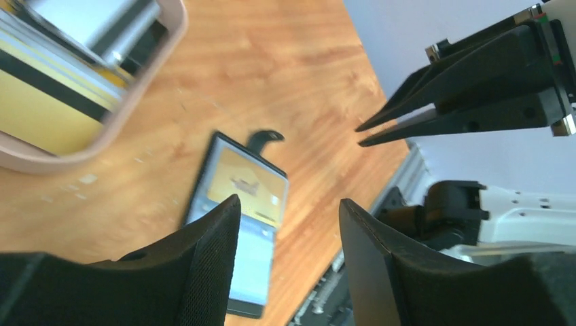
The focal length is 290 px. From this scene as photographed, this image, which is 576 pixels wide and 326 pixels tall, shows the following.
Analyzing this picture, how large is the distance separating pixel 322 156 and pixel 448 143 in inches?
16.63

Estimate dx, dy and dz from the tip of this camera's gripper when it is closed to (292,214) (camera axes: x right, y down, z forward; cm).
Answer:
(0.0, 4.0, 19.9)

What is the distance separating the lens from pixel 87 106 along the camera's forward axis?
213 mm

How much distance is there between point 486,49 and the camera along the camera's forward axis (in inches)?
6.84

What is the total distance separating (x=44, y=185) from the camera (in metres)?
0.191

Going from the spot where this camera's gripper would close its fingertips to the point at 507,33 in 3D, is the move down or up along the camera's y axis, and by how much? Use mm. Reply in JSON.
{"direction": "up", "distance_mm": 93}

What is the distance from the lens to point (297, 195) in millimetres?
364

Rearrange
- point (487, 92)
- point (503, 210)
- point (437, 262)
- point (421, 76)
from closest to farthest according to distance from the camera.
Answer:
point (437, 262) < point (487, 92) < point (421, 76) < point (503, 210)

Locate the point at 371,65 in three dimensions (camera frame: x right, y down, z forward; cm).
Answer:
(17.0, -21.9, 63.8)

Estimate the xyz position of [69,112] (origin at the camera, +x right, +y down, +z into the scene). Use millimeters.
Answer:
(-158, -38, 205)

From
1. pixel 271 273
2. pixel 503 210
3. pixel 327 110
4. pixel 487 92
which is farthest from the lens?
pixel 327 110

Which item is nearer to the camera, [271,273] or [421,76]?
[421,76]

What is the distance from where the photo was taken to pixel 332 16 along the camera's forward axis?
1.856 ft

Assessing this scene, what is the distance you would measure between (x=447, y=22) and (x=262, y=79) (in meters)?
0.452

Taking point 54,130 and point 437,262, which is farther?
point 54,130

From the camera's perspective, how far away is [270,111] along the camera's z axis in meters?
0.368

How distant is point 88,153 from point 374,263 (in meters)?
0.190

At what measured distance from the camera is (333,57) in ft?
1.714

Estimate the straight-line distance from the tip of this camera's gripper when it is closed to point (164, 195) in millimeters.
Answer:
146

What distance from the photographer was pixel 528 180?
0.627m

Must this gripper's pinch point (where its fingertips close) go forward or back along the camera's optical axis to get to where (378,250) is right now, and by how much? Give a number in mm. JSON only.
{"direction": "back", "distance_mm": 64}

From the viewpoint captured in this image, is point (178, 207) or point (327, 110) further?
point (327, 110)

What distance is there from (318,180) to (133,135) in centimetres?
23.4

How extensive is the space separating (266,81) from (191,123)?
0.132 meters

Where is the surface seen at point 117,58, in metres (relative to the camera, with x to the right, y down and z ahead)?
(-0.137, -0.084, 0.227)

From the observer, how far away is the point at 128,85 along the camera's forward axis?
0.773 feet

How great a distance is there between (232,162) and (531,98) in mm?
233
